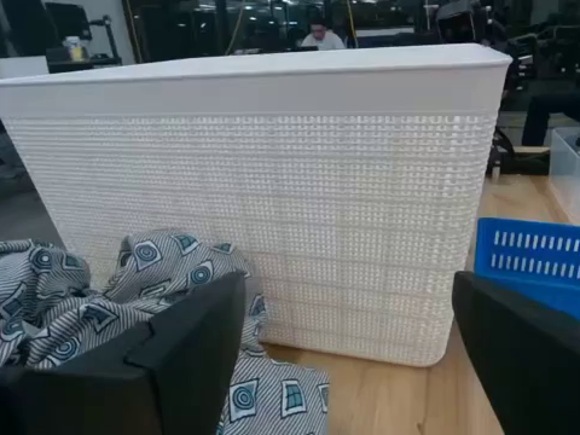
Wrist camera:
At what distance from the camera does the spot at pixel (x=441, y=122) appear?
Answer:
20 cm.
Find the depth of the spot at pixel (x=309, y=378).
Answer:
25 cm.
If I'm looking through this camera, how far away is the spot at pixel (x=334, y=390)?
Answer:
27 cm.
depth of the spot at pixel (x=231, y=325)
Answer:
9 cm.
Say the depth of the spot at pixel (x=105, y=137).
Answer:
28 cm.
